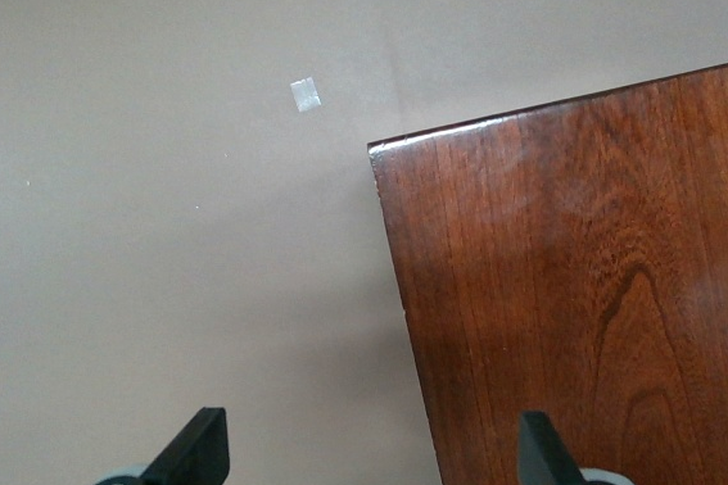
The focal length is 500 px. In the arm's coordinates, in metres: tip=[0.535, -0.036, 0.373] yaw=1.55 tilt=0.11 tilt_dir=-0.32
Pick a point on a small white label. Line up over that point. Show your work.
Small white label: pixel (306, 95)
Spot straight below the gripper: (385, 246)
Error right in the image ≈ -0.079 m
Error up in the image ≈ 0.158 m
Image right, in the arm's axes = (cos(yaw), sin(yaw)) = (cos(1.55), sin(1.55)) = (0.021, 1.000)
Image up, in the arm's axes = (-sin(yaw), cos(yaw)) = (-1.000, 0.021)
Move = error right × image right + error up × image up = -0.079 × (0.021, 1.000) + 0.158 × (-1.000, 0.021) = (-0.160, -0.076) m
Goal = tip + move = (0.535, -0.036) + (-0.160, -0.076) = (0.375, -0.112) m
Length of the move = √((-0.160)² + (-0.076)²) = 0.177 m
Lined up before moving (within 0.02 m)? 0.177 ≥ 0.02, so no
